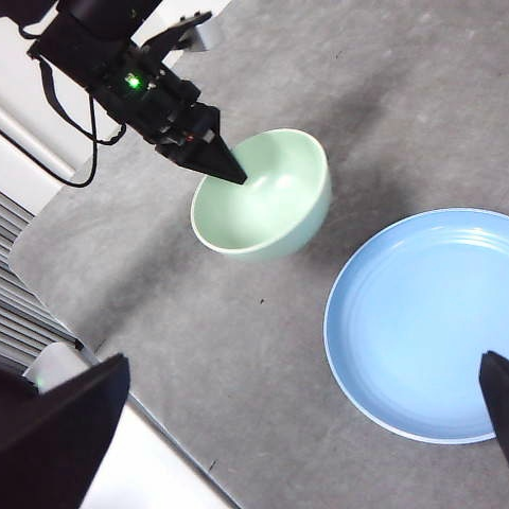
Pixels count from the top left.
Along the approach axis only, how far from the fingertips to the blue plate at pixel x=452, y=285? -> 10.4 inches.
The green bowl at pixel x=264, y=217 — how far ahead of the fingertips along the approach axis? -> 13.4 inches.
right of the claw: the blue plate? True or false? -> True.
How far must the arm move sideways so the gripper is aligned with the green bowl? -> Left by 1.5 inches.
